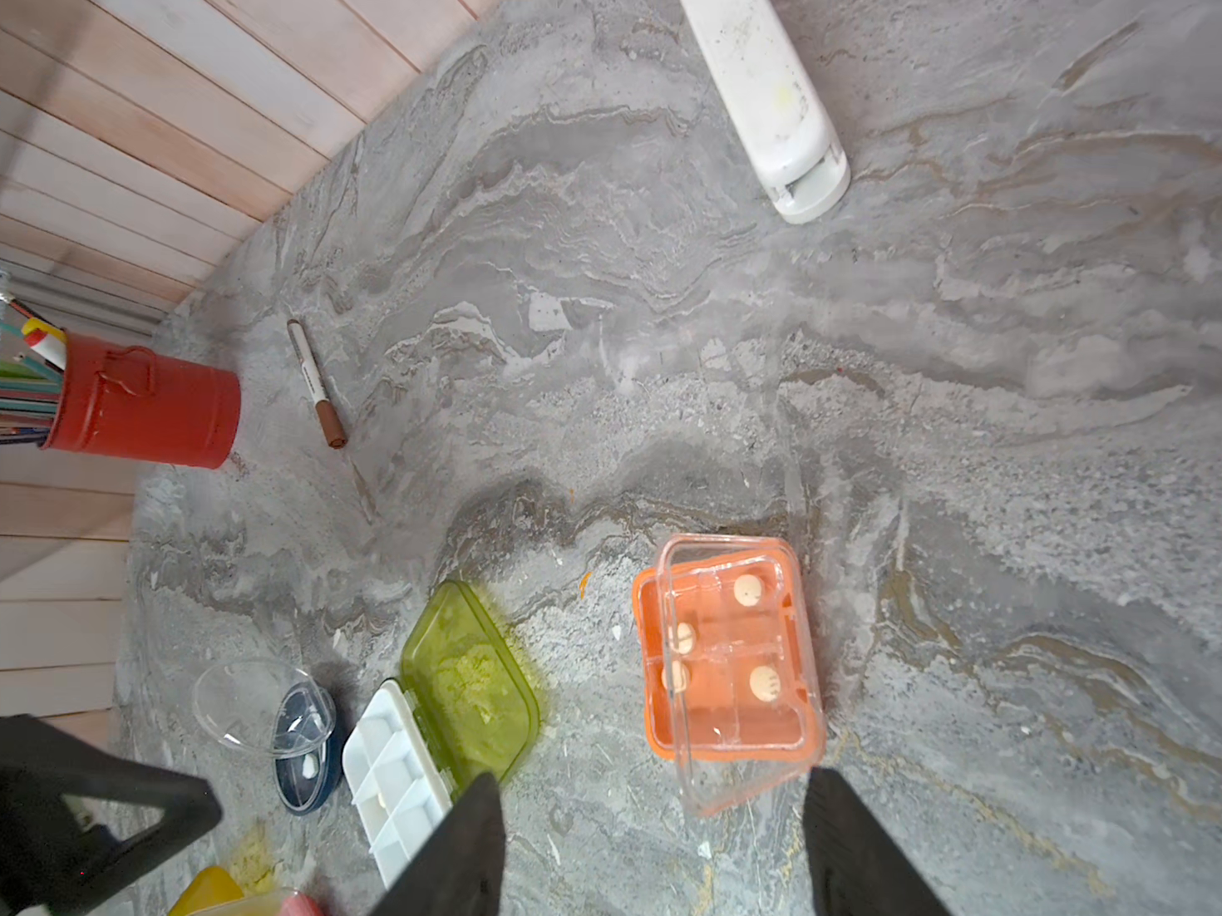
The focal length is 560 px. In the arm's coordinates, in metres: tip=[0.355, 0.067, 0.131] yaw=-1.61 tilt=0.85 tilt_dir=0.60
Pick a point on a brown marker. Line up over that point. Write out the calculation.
Brown marker: pixel (315, 384)
Spot straight below the gripper: (859, 701)
Gap right in the image ~ -0.389 m
Gap up in the image ~ 0.181 m
Image right, in the arm's axes = (cos(yaw), sin(yaw)) = (cos(-1.61), sin(-1.61)) = (-0.039, -0.999)
Image up, in the arm's axes = (-sin(yaw), cos(yaw)) = (0.999, -0.039)
Move = gap right * image right + gap up * image up = -0.389 * (-0.039, -0.999) + 0.181 * (0.999, -0.039) = (0.196, 0.382) m
Goal = tip + move = (0.355, 0.067) + (0.196, 0.382) = (0.551, 0.449) m
Distance to move = sqrt(0.196**2 + 0.382**2) = 0.429 m
Lined up to begin with (within 0.02 m)? 0.429 >= 0.02, so no
